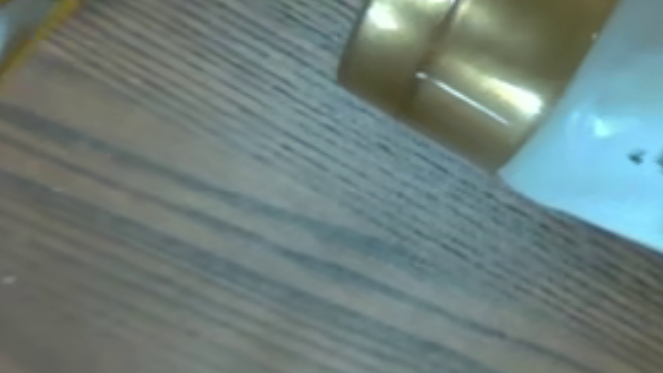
i need the depth for the point at [322, 41]
Roughly is fine.
15 centimetres
which one closer to camera, the point at [626, 168] or the point at [204, 41]?
the point at [626, 168]
Estimate how far from the lens the point at [369, 234] is. Roughly is fine.
17 centimetres
Give me the depth of the point at [324, 251]. Roughly is fine.
18 centimetres
